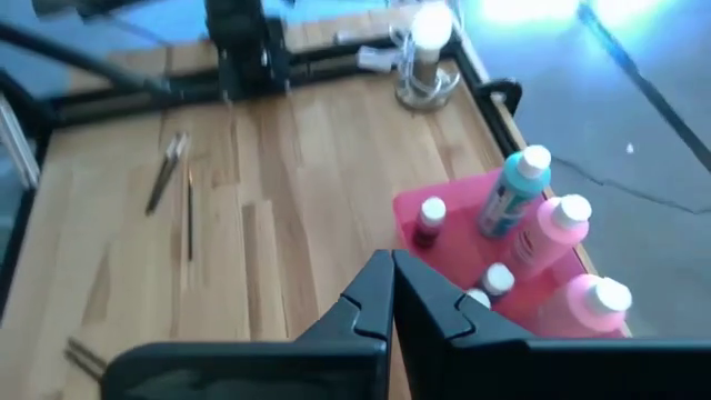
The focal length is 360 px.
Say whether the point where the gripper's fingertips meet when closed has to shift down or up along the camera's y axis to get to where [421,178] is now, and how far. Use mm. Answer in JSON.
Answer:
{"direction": "up", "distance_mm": 51}

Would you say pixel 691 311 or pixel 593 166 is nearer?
pixel 691 311

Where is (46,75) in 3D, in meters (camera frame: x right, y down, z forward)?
(-0.588, -0.231, 0.660)

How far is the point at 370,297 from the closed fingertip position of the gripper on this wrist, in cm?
3.9

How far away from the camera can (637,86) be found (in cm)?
174.9

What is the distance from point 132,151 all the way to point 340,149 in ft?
1.12

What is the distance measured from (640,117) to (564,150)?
0.44 metres

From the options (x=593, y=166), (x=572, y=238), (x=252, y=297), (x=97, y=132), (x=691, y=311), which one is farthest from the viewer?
(x=593, y=166)

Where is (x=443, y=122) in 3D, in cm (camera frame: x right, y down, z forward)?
(13.4, -12.7, 59.5)

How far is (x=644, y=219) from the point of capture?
1401mm

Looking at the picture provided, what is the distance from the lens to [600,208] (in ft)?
4.69

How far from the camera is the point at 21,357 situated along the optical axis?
0.43m

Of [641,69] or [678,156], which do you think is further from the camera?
[641,69]

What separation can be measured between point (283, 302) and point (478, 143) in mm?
377

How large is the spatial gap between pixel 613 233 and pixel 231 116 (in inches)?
56.67

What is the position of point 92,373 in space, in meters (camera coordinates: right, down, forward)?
(-0.322, 0.208, 0.423)

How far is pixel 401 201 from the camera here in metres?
0.46

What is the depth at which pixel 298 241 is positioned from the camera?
0.50 metres

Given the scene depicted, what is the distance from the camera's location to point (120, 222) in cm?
52.2

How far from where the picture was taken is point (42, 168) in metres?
0.57

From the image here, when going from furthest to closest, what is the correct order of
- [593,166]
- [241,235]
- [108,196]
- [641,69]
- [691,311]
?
[641,69] > [593,166] > [691,311] > [108,196] > [241,235]

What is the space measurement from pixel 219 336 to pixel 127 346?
0.11 metres

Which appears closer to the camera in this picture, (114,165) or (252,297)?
(252,297)

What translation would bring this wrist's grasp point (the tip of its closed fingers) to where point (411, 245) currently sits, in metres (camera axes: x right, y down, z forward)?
(0.056, 0.043, 0.382)

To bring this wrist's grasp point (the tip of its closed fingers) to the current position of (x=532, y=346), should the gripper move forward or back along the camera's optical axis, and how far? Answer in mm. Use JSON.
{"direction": "back", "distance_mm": 74}

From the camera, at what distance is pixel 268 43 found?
0.59 m

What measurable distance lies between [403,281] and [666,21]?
2716mm
